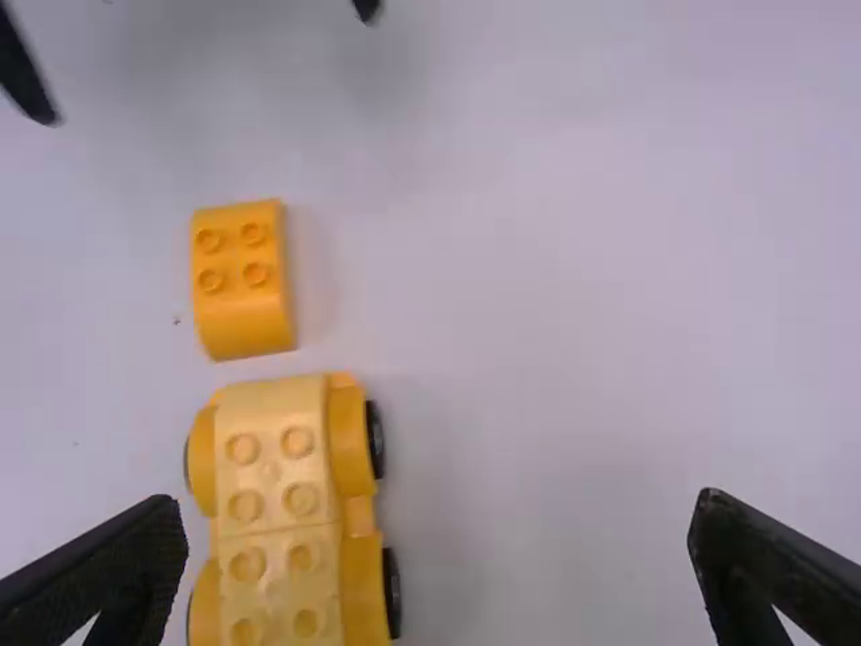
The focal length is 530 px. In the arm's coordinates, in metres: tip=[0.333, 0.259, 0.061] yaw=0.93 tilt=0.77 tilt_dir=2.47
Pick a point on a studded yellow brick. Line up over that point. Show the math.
Studded yellow brick: at (240, 272)
Going straight down, the gripper lands at: (430, 512)
Error right in the picture ≈ -0.067 m
Error up in the picture ≈ 0.083 m
Picture right, in the arm's axes = (cos(yaw), sin(yaw)) = (cos(0.93), sin(0.93)) = (0.598, 0.802)
Picture up, in the arm's axes = (-sin(yaw), cos(yaw)) = (-0.802, 0.598)
Move = error right · picture right + error up · picture up = -0.067 · (0.598, 0.802) + 0.083 · (-0.802, 0.598) = (-0.107, -0.004) m
New position = tip + move = (0.333, 0.259) + (-0.107, -0.004) = (0.226, 0.255) m
Length of the move = √((-0.107)² + (-0.004)²) = 0.107 m
Lined up before the move (within 0.02 m)? 0.107 ≥ 0.02, so no
